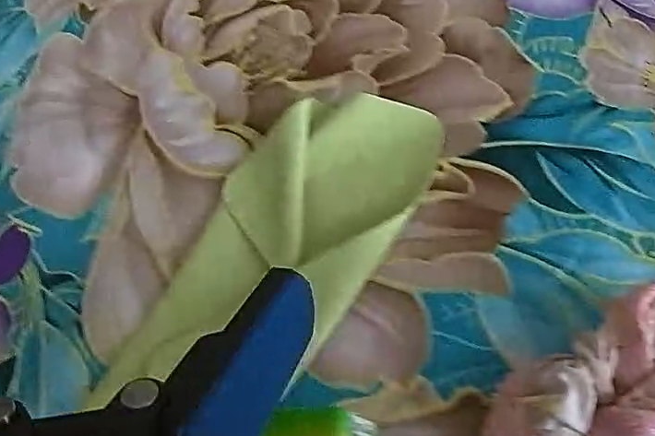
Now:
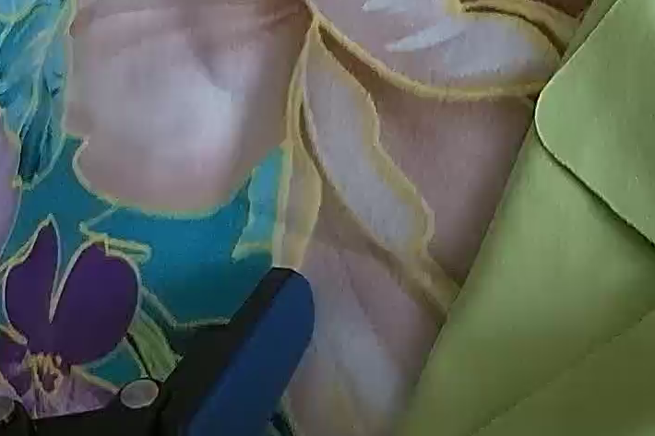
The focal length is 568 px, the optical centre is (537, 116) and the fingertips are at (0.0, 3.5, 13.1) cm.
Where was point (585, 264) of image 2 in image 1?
[233, 267]
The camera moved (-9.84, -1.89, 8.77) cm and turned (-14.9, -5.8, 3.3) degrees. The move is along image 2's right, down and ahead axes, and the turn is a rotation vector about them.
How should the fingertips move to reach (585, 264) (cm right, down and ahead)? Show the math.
Same point in image 1: (233, 267)
Lens distortion: too large to triangulate
Depth ≈ 11.0 cm
Right of the camera = (x - centre x) × depth / focal length = (585 - 537) × 11.0 / 568 = 0.9 cm
Down from the camera = (y - centre y) × depth / focal length = (264 - 116) × 11.0 / 568 = 2.9 cm
Offset = (right, down, depth) - fingertips = (0.9, 2.9, 11.0) - (0.0, 3.5, 13.1) = (0.9, -0.6, -2.1) cm
If I closed now, would that point be between the fingertips? maybe
